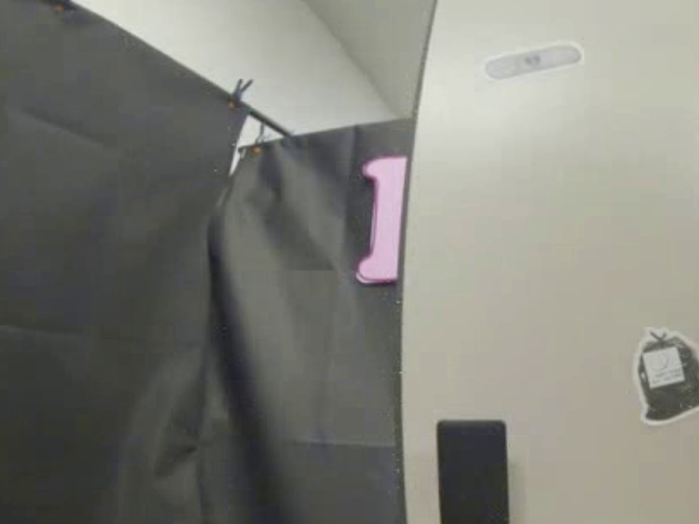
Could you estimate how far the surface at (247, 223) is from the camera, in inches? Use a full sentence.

Relative to the camera, the surface at (247, 223) sits at a depth of 51.3in.

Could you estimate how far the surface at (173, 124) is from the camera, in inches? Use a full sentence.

Relative to the camera, the surface at (173, 124) sits at a depth of 48.5in.

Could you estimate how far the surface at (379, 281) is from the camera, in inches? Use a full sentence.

Relative to the camera, the surface at (379, 281) sits at a depth of 44.9in.

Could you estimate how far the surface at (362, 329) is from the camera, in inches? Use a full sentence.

Relative to the camera, the surface at (362, 329) sits at a depth of 43.4in.

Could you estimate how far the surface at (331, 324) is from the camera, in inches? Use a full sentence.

Relative to the camera, the surface at (331, 324) sits at a depth of 44.3in.

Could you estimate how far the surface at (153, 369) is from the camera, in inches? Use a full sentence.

Relative to the camera, the surface at (153, 369) sits at a depth of 41.8in.

